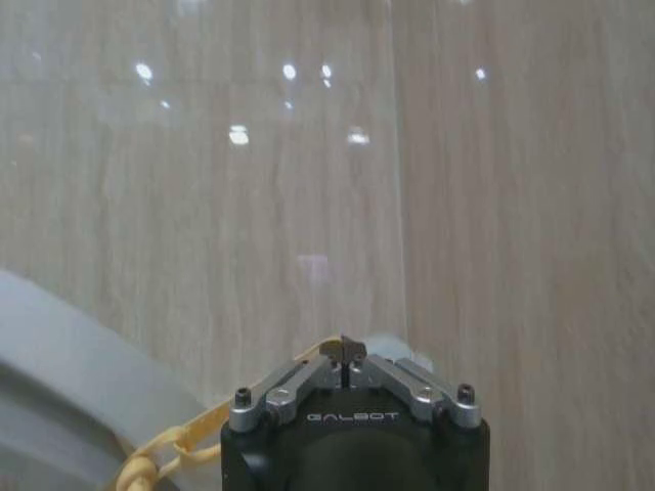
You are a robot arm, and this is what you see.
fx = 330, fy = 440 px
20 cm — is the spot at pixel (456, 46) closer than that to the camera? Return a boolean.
False
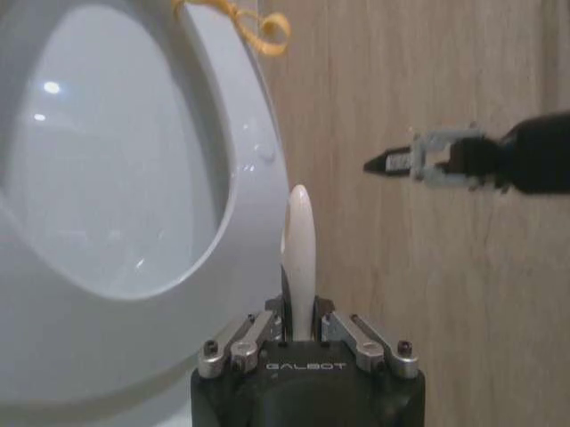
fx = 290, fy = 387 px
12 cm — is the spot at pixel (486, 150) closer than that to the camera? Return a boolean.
False
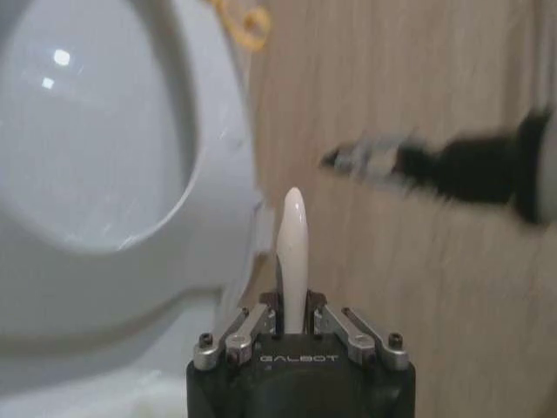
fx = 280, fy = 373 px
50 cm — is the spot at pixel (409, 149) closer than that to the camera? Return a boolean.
True
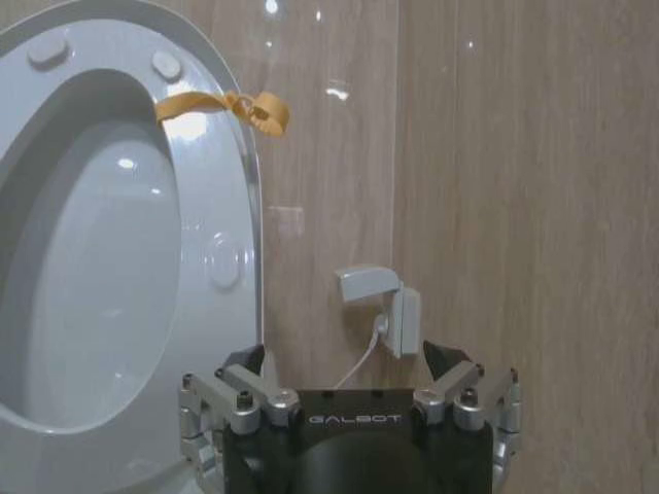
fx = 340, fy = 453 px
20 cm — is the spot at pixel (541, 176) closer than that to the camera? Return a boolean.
False
